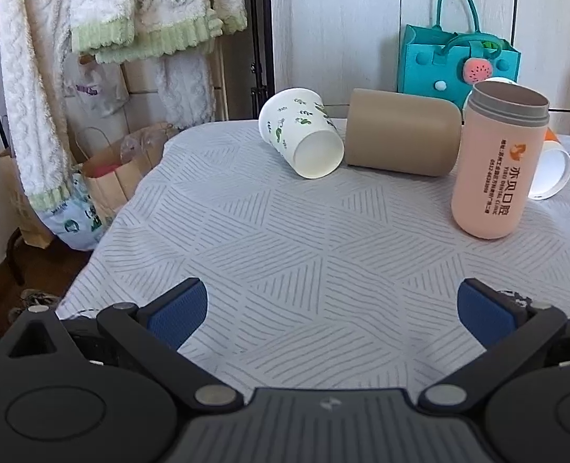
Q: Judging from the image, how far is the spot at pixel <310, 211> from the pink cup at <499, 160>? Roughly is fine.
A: 153 mm
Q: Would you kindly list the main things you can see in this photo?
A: I can see a table with a patterned covering, some cups or cup-like containers, a teal bag, hanging fabric, some bags on the floor and a black gripper with blue pads.
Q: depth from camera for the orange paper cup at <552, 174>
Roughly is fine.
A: 294 mm
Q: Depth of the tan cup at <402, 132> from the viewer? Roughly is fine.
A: 324 mm
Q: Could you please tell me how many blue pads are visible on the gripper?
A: There are two blue pads visible on the gripper.
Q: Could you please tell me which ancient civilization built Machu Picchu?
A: Machu Picchu was built by the Inca civilization in the 15th century.
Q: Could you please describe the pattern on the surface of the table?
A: The table's surface has a pattern of fine lines running in different directions, forming angular, geometric shapes.
